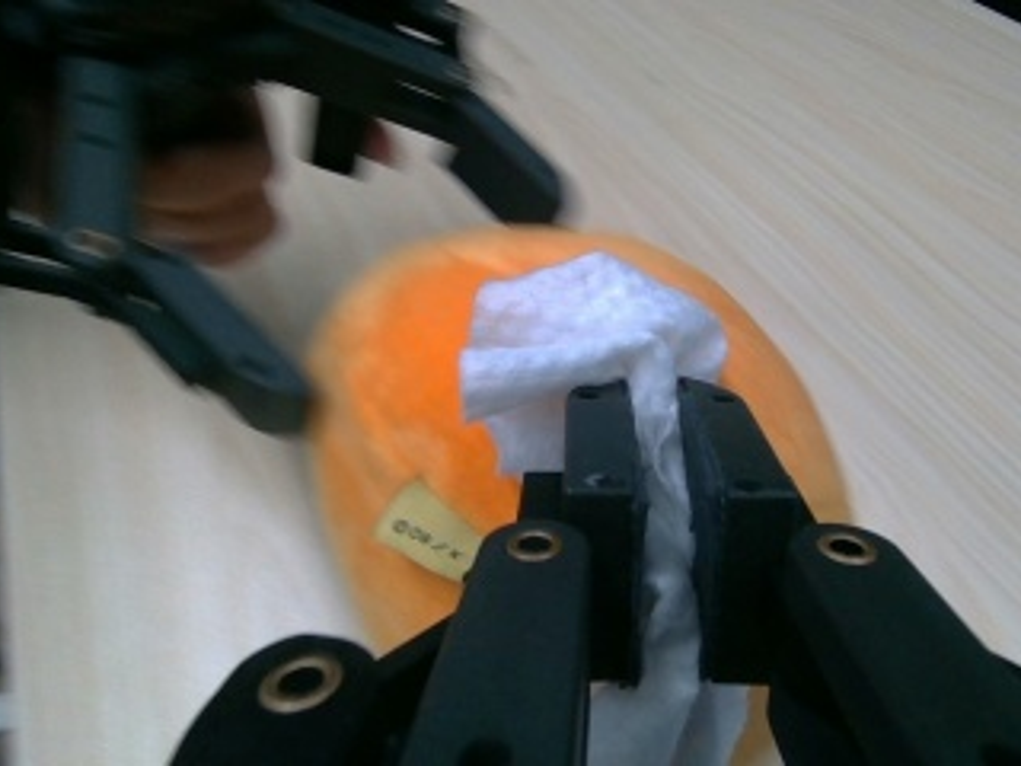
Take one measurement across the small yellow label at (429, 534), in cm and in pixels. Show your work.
Actual size ≈ 1.1 cm
Endpoints: (412, 561), (449, 505)
Size in pixels = √((449 - 412)² + (561 - 505)²) = 67 px
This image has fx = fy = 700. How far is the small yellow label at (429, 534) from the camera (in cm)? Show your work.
Depth = focal length × actual size / size in pixels = 700 × 1.1 / 67 = 11.5 cm
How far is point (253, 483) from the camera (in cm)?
23.3
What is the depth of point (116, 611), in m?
0.205
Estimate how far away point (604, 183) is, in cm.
33.9
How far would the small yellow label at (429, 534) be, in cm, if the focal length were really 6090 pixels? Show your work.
Depth = focal length × actual size / size in pixels = 6090 × 1.1 / 67 = 100.0 cm
